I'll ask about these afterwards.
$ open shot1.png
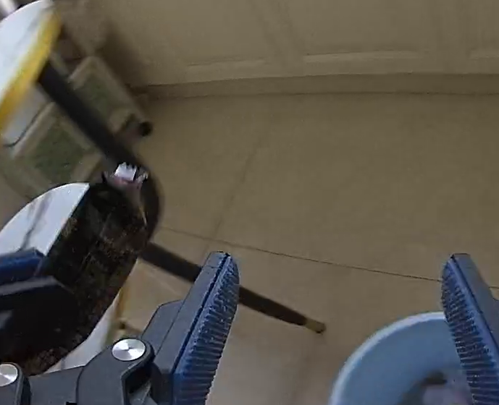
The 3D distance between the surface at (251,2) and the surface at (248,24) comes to three inches.
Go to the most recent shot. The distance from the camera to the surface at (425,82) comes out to thirty-eight inches.
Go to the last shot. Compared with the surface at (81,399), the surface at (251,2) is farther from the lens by thirty-five inches.
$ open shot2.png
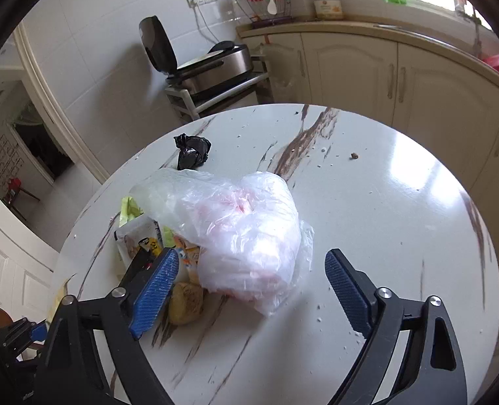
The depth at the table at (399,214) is five inches.
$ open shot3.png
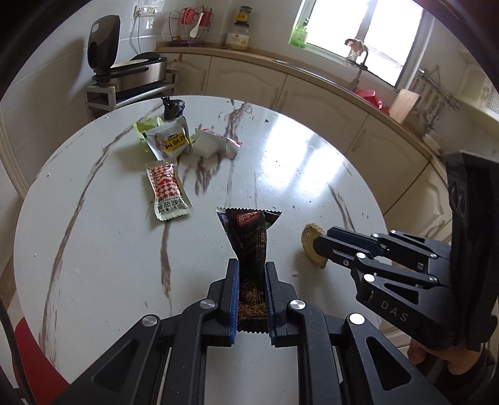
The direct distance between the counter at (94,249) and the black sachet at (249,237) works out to six inches.
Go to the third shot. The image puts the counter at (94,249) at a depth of five inches.
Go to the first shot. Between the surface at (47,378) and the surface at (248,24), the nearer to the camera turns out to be the surface at (47,378).
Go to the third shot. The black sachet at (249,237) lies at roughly five inches from the camera.
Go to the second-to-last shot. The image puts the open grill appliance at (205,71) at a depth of twenty-five inches.
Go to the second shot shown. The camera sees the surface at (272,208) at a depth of five inches.
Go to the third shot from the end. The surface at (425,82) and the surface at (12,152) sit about forty-four inches from each other.
